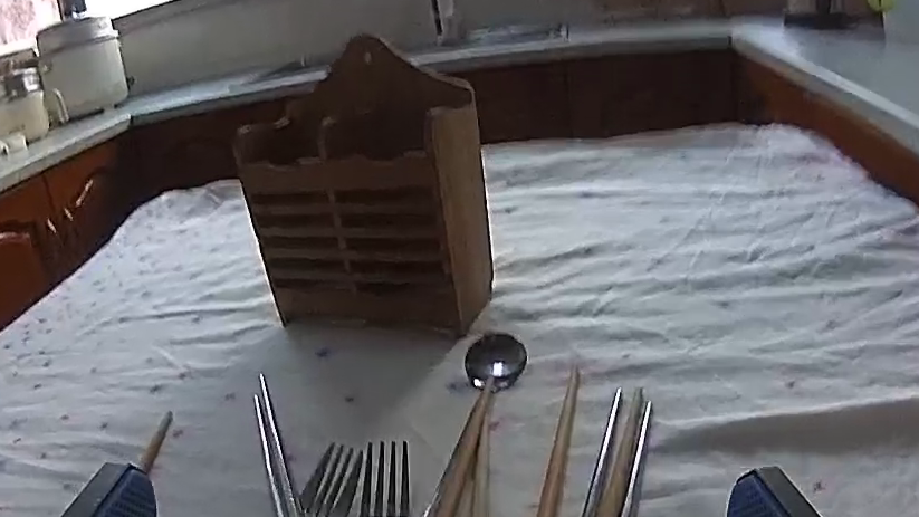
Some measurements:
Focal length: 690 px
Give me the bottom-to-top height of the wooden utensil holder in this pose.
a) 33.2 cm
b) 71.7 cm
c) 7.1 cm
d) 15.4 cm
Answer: d
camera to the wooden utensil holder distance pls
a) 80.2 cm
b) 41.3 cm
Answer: b
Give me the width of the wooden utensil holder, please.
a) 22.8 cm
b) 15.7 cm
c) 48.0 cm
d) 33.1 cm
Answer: b
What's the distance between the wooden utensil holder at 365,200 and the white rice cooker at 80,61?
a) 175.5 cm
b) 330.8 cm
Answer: a
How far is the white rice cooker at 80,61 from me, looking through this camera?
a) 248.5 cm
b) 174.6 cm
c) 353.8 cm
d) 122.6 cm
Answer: b
